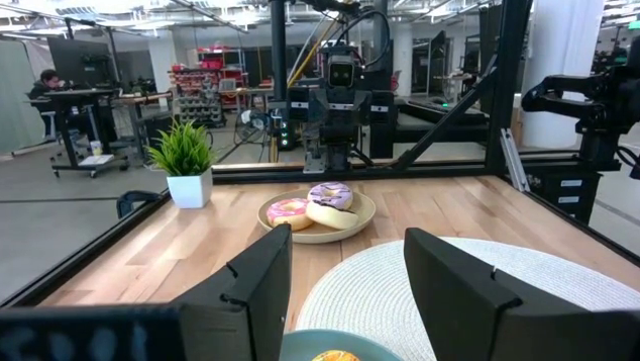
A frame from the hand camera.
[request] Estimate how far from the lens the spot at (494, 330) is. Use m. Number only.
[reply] 0.062
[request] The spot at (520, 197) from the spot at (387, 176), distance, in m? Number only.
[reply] 0.252
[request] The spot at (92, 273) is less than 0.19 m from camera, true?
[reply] No.
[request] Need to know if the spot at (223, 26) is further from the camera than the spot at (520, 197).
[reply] Yes.
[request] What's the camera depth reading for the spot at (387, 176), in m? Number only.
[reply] 0.704
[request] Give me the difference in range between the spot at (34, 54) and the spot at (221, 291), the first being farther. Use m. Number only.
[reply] 3.823
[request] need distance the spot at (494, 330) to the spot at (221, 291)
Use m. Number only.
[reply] 0.053
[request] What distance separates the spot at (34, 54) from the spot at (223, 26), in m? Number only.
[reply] 2.225
